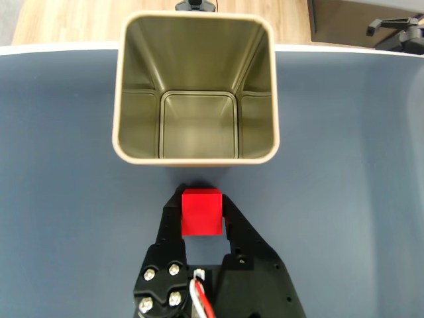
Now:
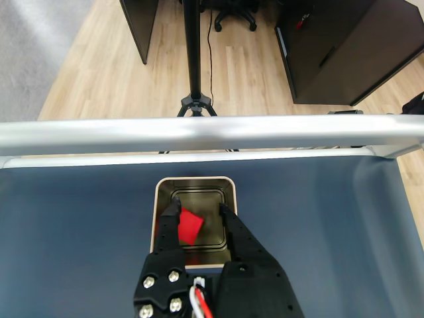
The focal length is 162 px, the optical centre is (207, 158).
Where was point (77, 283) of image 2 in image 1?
[33, 217]
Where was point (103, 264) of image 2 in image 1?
[68, 195]
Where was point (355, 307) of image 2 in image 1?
[394, 256]
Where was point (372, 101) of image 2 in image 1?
hidden
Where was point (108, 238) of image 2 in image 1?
[74, 163]
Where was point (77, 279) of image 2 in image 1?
[33, 212]
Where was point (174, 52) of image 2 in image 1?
out of view
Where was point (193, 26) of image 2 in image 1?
out of view
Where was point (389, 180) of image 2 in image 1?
out of view
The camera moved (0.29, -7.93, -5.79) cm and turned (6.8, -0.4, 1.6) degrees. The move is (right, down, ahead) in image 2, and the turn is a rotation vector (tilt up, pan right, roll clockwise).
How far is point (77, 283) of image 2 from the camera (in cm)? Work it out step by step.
In image 1: (33, 217)
Lens distortion: small
With the camera's turn undone = (33, 217) rotated by (-6.8, 0.4, -1.6) degrees = (28, 244)
Disparity in x = 28 - 77 = -49 px
Pixels from centre = 28 - 207 = -179 px
Depth = (focal length · move right - pixels from centre · move ahead) / disparity = (162 · 0.29 - (-179) · (-5.79)) / (-49) = (46.98 - 1036.41) / (-49) = -989.43 / (-49) = 20.2 cm
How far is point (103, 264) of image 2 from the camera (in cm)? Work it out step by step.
In image 1: (68, 195)
Lens distortion: small
With the camera's turn undone = (68, 195) rotated by (-6.8, 0.4, -1.6) degrees = (66, 220)
Disparity in y = 220 - 264 = -44 px
Pixels from centre = 220 - 158 = 62 px
Depth = (focal length · move down - pixels from centre · move ahead) / disparity = (162 · (-7.93) - 62 · (-5.79)) / (-44) = (-1284.66 - (-358.98)) / (-44) = -925.68 / (-44) = 21.0 cm
